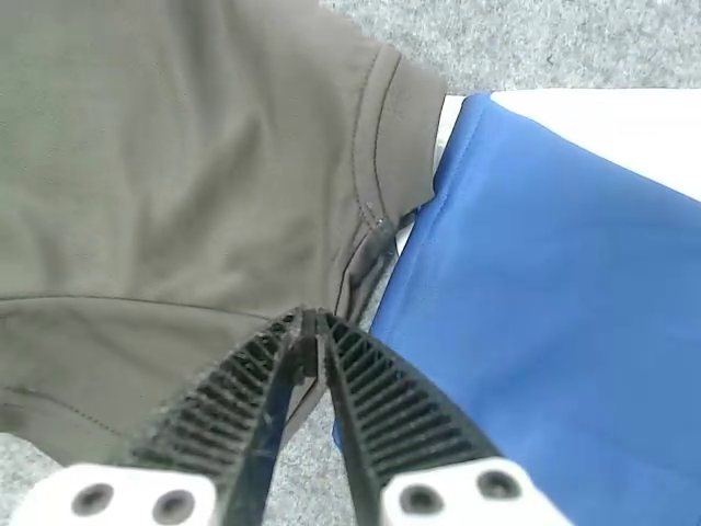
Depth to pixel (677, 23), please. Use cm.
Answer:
~20.6 centimetres.
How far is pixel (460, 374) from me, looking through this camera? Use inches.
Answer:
~6.8 inches.
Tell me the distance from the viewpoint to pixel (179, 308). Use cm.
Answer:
~19.5 centimetres.
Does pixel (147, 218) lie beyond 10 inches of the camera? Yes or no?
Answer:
No.
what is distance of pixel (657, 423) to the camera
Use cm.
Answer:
~18.4 centimetres.
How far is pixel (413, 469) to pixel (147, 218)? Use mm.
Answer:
~150 millimetres.
